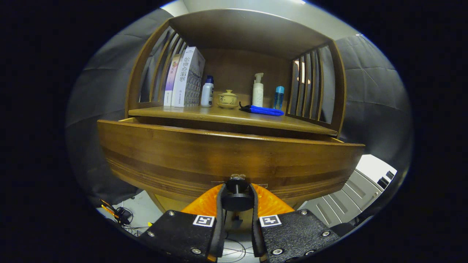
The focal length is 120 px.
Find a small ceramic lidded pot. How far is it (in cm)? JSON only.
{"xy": [227, 99], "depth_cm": 41.3}
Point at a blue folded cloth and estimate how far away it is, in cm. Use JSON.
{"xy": [265, 110], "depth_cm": 39.5}
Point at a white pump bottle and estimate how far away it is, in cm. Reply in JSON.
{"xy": [257, 91], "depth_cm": 44.5}
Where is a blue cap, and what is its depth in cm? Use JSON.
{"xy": [210, 79], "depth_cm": 38.2}
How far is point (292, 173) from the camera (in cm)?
14.9
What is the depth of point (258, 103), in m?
0.456
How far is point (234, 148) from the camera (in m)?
0.135
